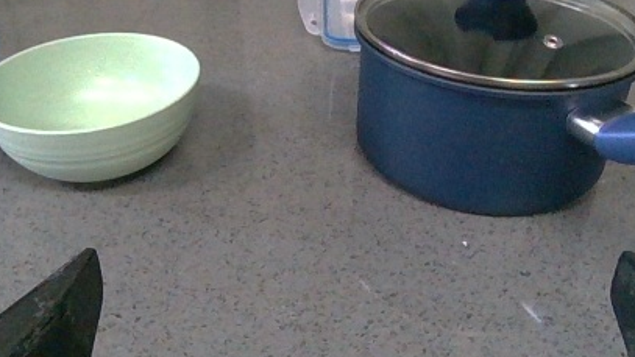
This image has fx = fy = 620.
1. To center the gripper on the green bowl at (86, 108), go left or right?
Left.
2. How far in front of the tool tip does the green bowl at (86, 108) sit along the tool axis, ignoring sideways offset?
0.312m.
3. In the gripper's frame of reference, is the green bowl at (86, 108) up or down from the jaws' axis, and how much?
Down: 0.139m.
